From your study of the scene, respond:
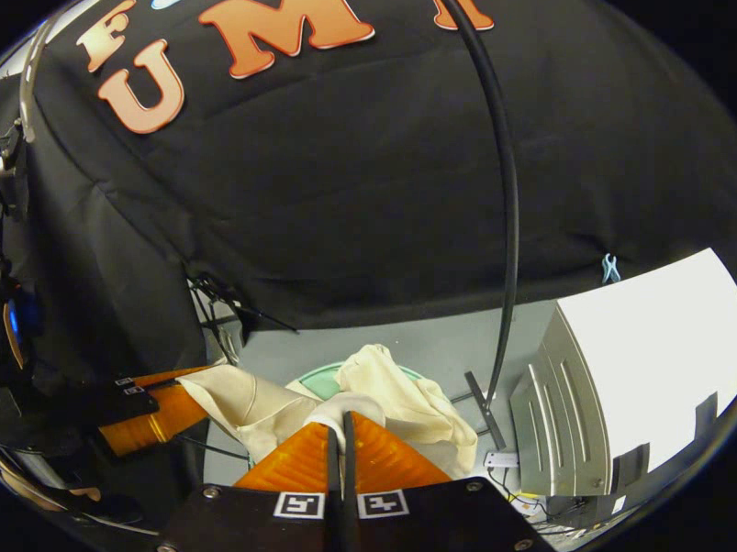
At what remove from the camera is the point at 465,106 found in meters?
0.629

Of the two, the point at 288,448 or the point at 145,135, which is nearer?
the point at 288,448

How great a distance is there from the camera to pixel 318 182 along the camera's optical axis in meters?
0.827

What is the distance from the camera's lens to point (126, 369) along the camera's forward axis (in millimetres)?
861

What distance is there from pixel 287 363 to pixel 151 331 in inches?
25.04

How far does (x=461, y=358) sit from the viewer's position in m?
1.086

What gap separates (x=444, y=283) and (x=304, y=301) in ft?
2.006

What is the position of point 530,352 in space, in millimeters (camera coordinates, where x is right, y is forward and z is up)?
(658, 1011, -341)

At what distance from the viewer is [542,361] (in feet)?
1.830

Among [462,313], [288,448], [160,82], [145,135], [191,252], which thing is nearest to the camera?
[288,448]

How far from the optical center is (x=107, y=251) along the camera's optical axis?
77.1 centimetres

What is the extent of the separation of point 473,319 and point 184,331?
4.173 ft

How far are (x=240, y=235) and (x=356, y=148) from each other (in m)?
0.556

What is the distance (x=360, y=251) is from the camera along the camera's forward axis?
1.041 metres

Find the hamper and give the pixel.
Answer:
(327, 380)

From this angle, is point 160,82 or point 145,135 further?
point 145,135

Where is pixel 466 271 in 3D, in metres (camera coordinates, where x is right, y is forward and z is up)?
(0.390, 1.113, 0.018)

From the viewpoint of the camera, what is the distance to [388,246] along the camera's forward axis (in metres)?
1.017
